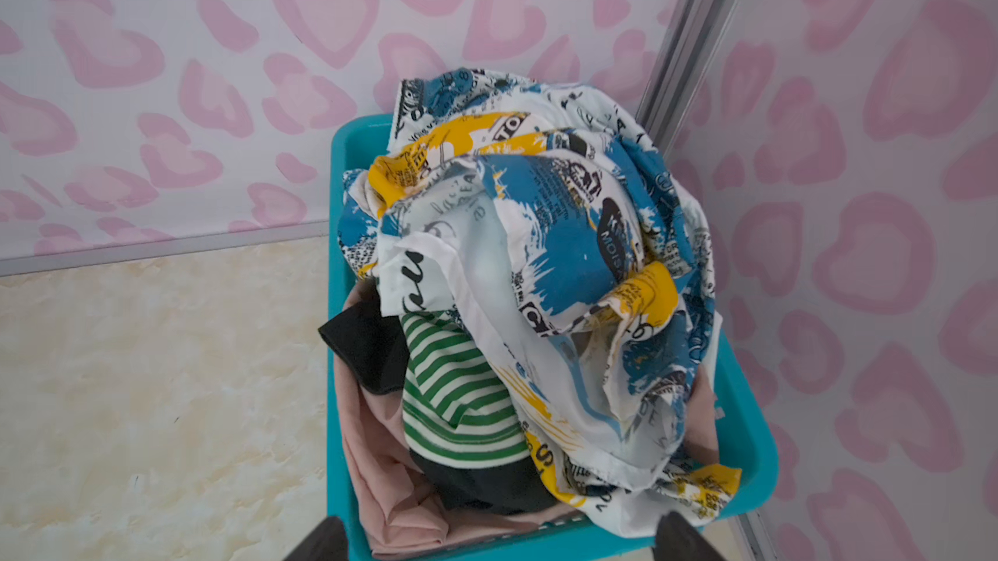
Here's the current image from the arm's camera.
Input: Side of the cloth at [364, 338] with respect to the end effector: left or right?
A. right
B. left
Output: B. left
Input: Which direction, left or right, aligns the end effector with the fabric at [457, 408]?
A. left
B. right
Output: A. left
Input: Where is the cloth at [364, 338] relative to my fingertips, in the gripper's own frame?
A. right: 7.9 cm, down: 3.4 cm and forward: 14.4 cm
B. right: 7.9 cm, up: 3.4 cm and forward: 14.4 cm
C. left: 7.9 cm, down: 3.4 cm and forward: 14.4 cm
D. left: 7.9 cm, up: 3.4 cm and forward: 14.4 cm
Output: C. left: 7.9 cm, down: 3.4 cm and forward: 14.4 cm
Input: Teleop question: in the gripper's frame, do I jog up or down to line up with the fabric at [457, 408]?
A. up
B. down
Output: B. down
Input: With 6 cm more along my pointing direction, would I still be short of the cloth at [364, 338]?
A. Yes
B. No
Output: A. Yes
